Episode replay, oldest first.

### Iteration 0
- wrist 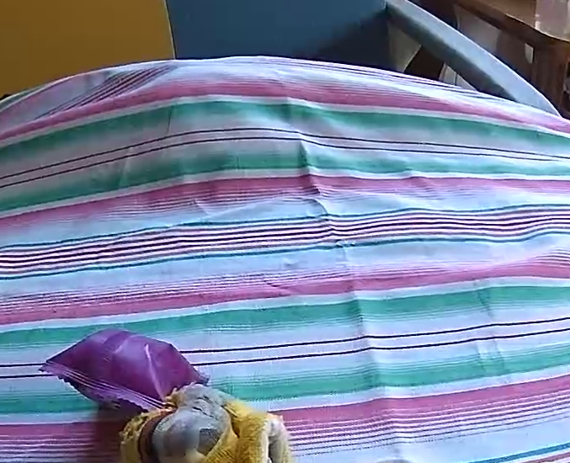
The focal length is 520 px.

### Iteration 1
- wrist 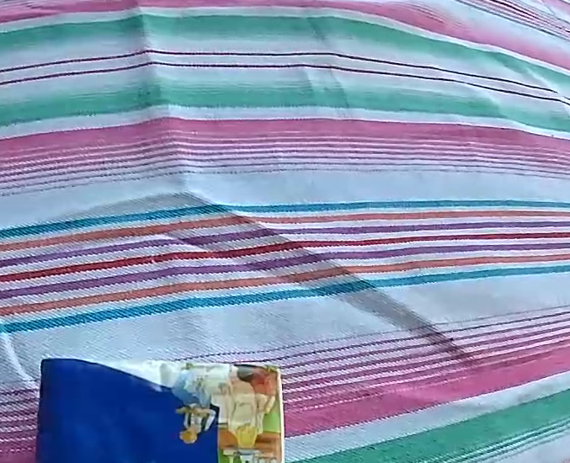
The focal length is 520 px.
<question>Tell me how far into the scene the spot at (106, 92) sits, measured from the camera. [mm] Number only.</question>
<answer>179</answer>
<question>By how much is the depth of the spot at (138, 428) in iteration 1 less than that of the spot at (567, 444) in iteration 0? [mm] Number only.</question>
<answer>127</answer>
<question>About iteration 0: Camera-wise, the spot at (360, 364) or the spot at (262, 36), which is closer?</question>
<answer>spot at (360, 364)</answer>
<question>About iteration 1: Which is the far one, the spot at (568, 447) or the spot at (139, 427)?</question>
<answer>spot at (568, 447)</answer>
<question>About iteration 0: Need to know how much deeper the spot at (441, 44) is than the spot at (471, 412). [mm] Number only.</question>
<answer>479</answer>
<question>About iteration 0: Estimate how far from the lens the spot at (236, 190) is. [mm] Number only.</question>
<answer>362</answer>
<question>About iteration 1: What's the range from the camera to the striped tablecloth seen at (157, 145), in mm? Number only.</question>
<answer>170</answer>
